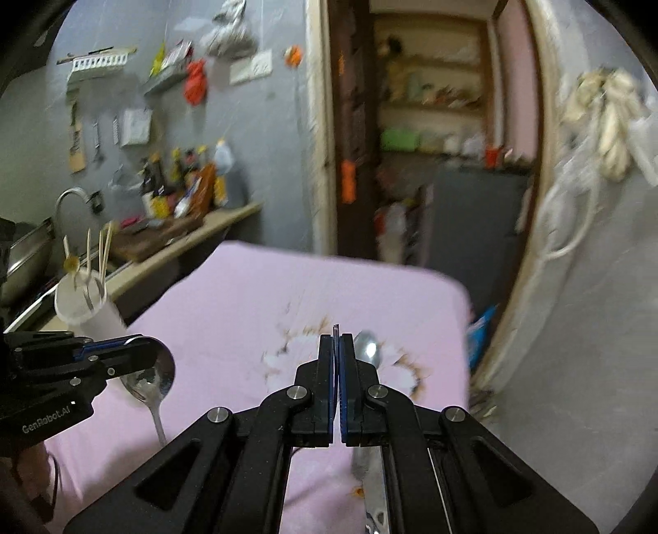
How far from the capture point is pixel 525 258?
633mm

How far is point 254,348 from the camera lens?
0.960 ft

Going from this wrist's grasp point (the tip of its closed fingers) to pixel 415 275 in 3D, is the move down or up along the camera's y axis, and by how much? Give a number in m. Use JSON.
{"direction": "up", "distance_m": 0.040}

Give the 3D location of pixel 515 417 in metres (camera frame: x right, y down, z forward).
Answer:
(0.673, 0.513, 0.627)

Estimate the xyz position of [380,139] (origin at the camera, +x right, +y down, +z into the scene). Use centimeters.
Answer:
(34.5, -96.0, 155.1)

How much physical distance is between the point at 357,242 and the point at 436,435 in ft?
5.22

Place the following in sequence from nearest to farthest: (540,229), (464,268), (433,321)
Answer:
(433,321) < (540,229) < (464,268)

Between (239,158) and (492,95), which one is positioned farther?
(492,95)

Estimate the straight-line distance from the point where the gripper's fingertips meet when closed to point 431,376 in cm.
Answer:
17.3

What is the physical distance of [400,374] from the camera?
0.25m

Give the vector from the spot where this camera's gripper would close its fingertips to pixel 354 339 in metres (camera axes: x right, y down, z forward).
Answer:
(0.026, 0.037, 0.161)

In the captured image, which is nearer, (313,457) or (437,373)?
(313,457)

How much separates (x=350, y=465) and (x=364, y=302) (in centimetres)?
23.0

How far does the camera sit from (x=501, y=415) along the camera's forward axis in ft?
2.48

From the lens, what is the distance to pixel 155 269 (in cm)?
49.4

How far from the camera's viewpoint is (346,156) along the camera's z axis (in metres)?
1.41

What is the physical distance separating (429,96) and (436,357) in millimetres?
1908

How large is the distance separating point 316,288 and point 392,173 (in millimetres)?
1654

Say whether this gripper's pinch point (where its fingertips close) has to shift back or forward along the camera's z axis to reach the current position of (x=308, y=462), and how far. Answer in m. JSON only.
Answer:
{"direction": "forward", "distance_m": 0.041}

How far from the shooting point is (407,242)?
166.9cm

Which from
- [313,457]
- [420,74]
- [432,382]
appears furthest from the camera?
[420,74]

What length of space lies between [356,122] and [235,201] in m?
0.94

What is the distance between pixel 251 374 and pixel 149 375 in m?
0.15

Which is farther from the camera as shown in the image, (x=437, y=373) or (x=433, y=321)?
(x=433, y=321)

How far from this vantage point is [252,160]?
2.514 ft

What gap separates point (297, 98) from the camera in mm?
614

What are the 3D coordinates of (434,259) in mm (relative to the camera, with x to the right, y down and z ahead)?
(472, -80, 1087)
